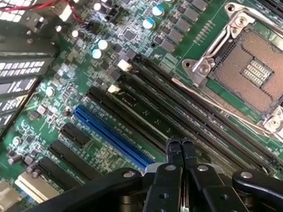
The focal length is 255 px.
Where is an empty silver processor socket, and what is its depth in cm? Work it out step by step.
Position in the image: (256, 70)
Endpoints: (239, 97), (276, 47)
Apparent span = √((276 - 239)² + (97 - 47)²) = 62 px
Real span ≈ 4.8 cm
Depth = focal length · real span / apparent span = 255 · 4.8 / 62 = 19.7 cm
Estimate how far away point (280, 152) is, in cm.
20.5
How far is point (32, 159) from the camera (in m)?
0.23
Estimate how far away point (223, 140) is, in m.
0.20
